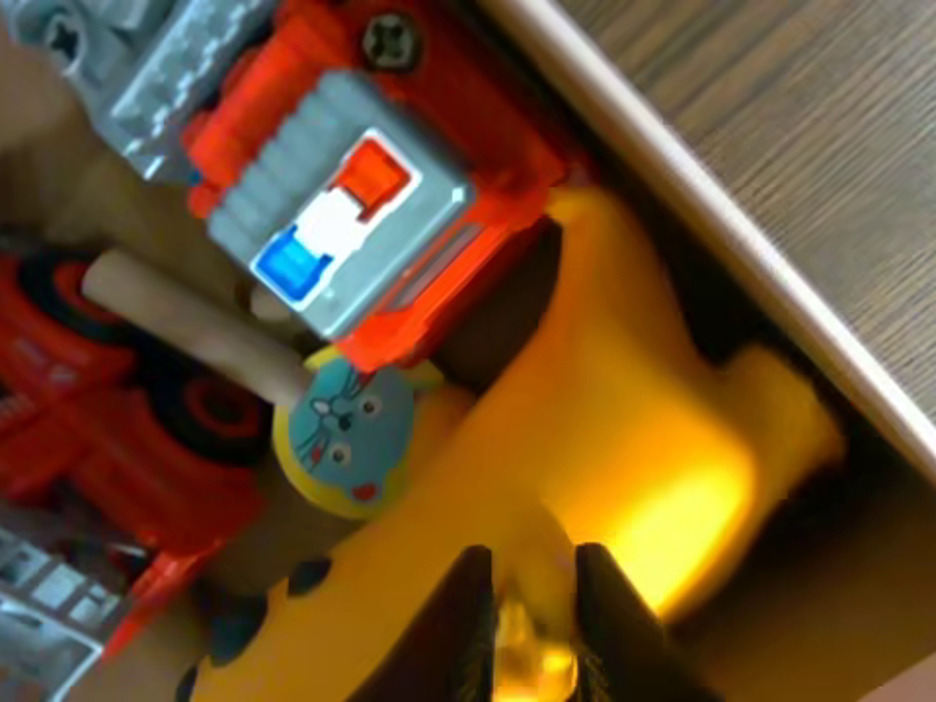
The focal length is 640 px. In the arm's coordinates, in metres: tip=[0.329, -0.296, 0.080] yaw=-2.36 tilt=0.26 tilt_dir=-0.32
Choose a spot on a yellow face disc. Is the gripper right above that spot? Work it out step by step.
Yellow face disc: at (346, 429)
Where the gripper would land: (573, 406)
Error right in the image ~ -0.061 m
Error up in the image ~ -0.006 m
Image right, in the arm's axes = (cos(yaw), sin(yaw)) = (cos(-2.36), sin(-2.36)) = (-0.710, -0.704)
Image up, in the arm's axes = (-sin(yaw), cos(yaw)) = (0.704, -0.710)
Move = error right * image right + error up * image up = -0.061 * (-0.710, -0.704) + (-0.006) * (0.704, -0.710) = (0.039, 0.047) m
Target = tip + move = (0.329, -0.296) + (0.039, 0.047) = (0.368, -0.249) m
Distance to move = sqrt(0.039**2 + 0.047**2) = 0.061 m
Lined up (within 0.02 m)? 0.061 >= 0.02, so no
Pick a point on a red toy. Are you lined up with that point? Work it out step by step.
Red toy: at (49, 390)
Where the gripper would land: (573, 406)
Error right in the image ~ -0.114 m
Error up in the image ~ 0.013 m
Image right, in the arm's axes = (cos(yaw), sin(yaw)) = (cos(-2.36), sin(-2.36)) = (-0.710, -0.704)
Image up, in the arm's axes = (-sin(yaw), cos(yaw)) = (0.704, -0.710)
Move = error right * image right + error up * image up = -0.114 * (-0.710, -0.704) + 0.013 * (0.704, -0.710) = (0.090, 0.071) m
Target = tip + move = (0.329, -0.296) + (0.090, 0.071) = (0.419, -0.225) m
Distance to move = sqrt(0.090**2 + 0.071**2) = 0.115 m
Lined up (within 0.02 m)? 0.115 >= 0.02, so no
